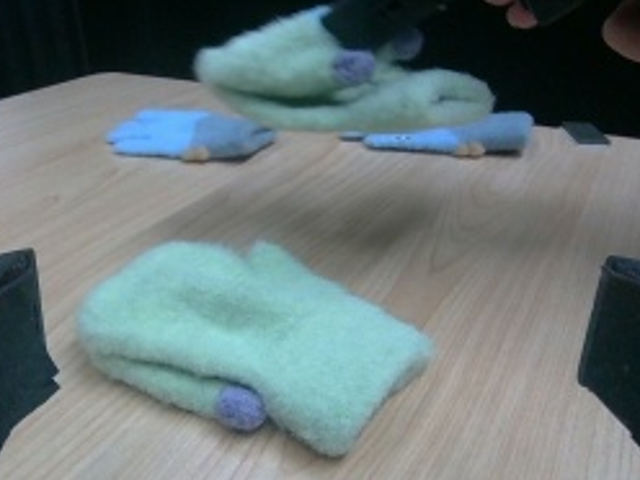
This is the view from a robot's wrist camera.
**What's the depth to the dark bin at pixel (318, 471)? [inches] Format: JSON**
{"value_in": null}

**How far does the camera sit from the point at (587, 243)? [inches] Format: JSON**
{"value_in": 11.3}

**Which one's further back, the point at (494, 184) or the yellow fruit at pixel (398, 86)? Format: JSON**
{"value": null}

**From the point at (440, 316), how far is the green mitten at pixel (334, 76)? [inches] Format: JSON**
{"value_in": 4.1}

**For this photo, is the point at (543, 212) or the point at (40, 107) closer to the camera? Format: JSON**
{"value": "point at (543, 212)"}

